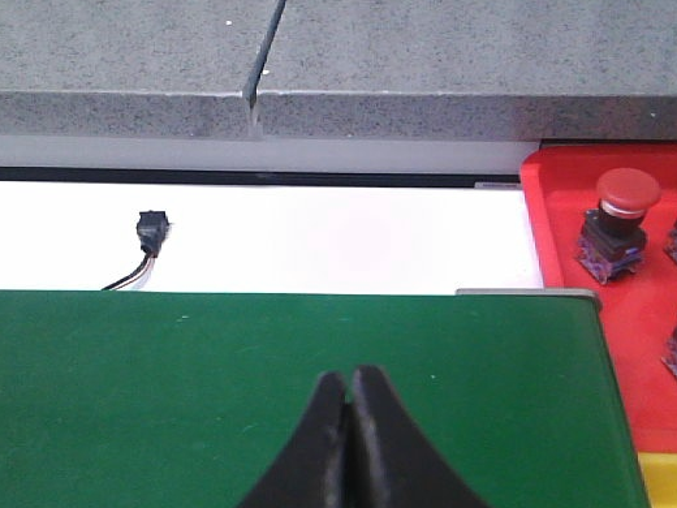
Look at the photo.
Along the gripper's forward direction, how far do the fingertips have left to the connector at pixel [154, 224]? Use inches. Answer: That'd be 14 in.
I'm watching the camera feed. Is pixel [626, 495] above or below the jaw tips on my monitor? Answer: Pixel [626, 495] appears below the jaw tips in the picture.
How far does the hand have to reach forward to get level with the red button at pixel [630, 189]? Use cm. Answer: Roughly 29 cm ahead of the tips.
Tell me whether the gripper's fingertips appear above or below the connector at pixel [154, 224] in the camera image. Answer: The gripper's fingertips appear below the connector at pixel [154, 224] in the camera image.
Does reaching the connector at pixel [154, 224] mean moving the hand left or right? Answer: Confirmed: left.
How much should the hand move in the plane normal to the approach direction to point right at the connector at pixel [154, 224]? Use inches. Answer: Shift 6 in to the left and 3 in down.
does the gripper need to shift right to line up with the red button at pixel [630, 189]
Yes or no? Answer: Yes.
